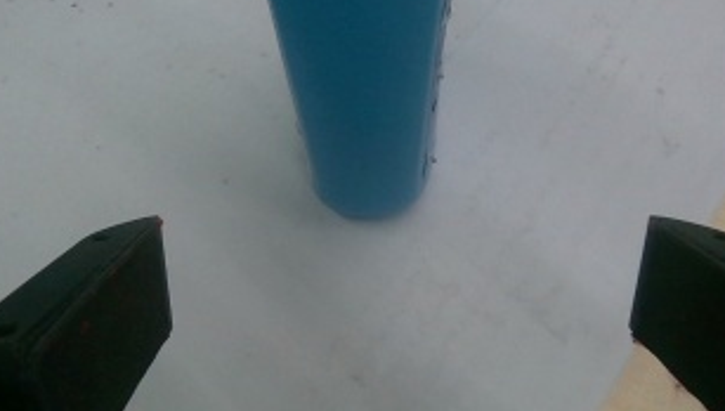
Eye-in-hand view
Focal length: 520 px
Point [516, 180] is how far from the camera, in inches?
9.8 in
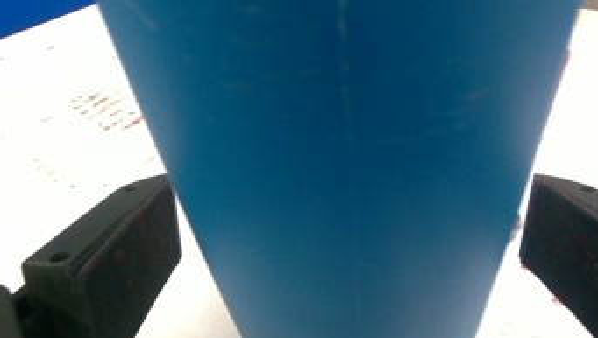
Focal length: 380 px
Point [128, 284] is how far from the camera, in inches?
2.9 in
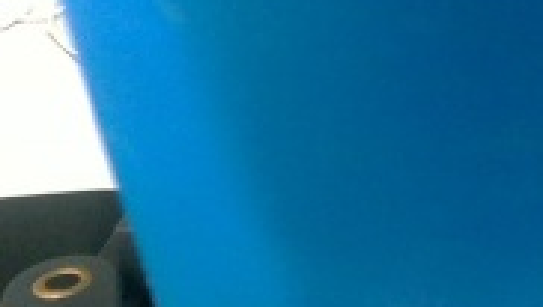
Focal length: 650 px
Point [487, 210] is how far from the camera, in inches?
1.8 in
